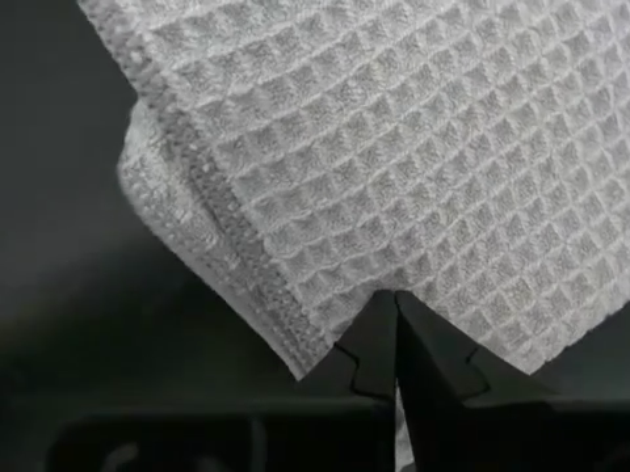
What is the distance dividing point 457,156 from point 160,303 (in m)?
0.083

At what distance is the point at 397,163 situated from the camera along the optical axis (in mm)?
105

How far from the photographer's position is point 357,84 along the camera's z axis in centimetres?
10.1

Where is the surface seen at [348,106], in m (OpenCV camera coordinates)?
(0.008, -0.031, 0.101)

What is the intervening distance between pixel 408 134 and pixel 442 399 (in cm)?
6.6

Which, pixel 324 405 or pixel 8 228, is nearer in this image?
pixel 324 405

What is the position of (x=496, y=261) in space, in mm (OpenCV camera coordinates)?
(50, 7, 112)

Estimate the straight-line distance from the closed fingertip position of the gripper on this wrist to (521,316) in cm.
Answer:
3.8

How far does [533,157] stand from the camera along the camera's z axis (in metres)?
0.111

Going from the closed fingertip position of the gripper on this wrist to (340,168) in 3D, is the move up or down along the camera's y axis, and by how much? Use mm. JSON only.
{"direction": "up", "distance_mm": 36}

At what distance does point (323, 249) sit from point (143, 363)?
5.3cm

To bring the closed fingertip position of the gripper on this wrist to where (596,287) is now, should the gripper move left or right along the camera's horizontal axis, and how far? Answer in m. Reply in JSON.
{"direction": "right", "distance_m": 0.062}

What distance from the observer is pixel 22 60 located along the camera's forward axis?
9.7cm

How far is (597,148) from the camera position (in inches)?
4.41

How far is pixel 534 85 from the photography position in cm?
10.8

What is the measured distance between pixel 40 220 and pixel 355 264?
74 mm

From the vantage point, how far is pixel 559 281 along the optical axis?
0.115 m

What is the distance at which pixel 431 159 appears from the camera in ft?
0.349

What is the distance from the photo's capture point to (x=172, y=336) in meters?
0.109

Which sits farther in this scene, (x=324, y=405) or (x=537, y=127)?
(x=537, y=127)

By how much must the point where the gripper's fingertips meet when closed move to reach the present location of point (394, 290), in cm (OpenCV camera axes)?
(0.0, -0.6, -0.1)

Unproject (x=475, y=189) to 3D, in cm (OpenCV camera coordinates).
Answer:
(4.3, -1.2, 10.9)

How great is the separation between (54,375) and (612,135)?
160 millimetres

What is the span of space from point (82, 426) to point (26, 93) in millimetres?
89
